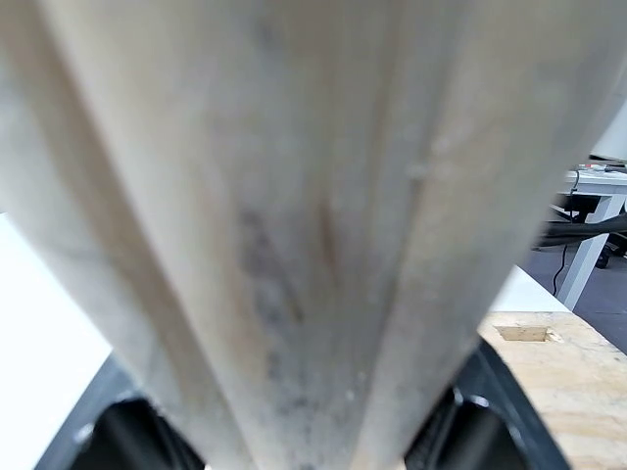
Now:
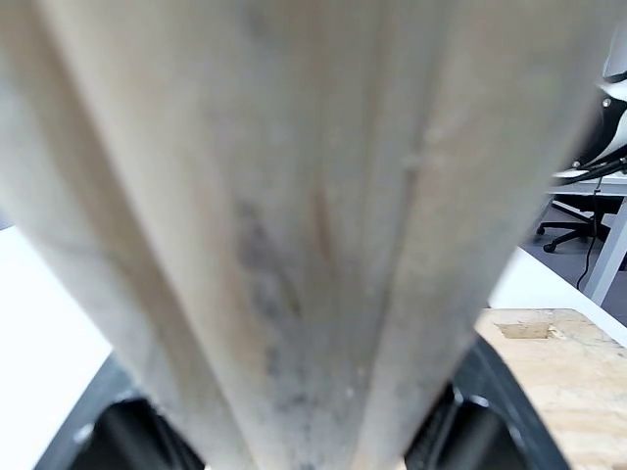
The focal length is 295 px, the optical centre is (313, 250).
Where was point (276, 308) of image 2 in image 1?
moved
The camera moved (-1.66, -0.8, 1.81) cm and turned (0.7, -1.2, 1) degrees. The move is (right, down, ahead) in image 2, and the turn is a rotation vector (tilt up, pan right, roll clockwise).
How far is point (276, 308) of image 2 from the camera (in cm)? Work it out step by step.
Same point in image 1: it moved, so can't triangulate
Depth ≈ 4.5 cm
